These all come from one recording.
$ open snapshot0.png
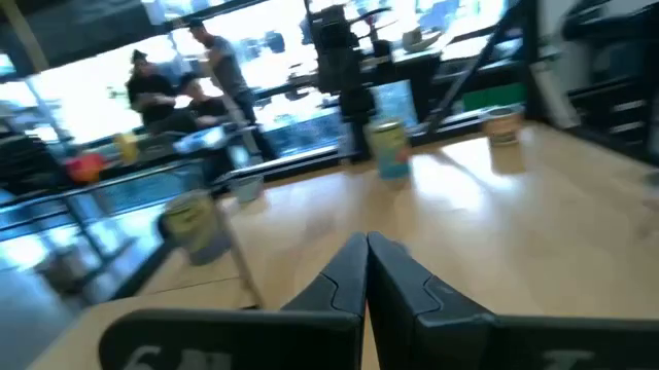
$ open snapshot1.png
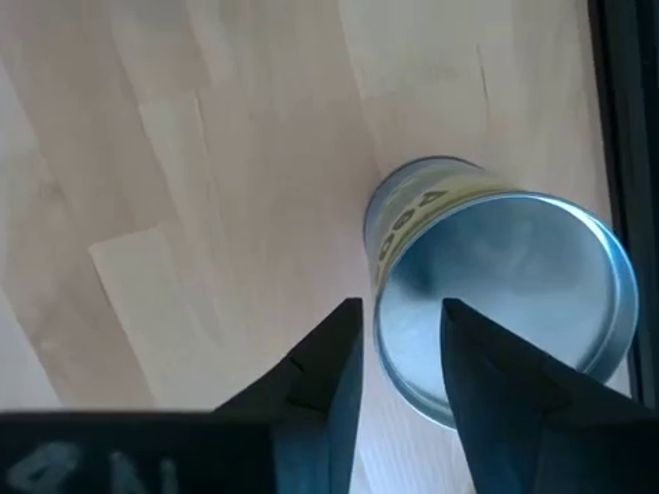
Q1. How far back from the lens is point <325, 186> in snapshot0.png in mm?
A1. 652 millimetres

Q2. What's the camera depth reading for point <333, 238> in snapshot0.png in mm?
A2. 470 millimetres

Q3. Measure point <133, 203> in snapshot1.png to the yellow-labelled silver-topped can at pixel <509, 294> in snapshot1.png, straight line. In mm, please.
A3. 165 millimetres

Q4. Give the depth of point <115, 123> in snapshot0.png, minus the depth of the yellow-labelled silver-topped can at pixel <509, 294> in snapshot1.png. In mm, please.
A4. 2729 millimetres

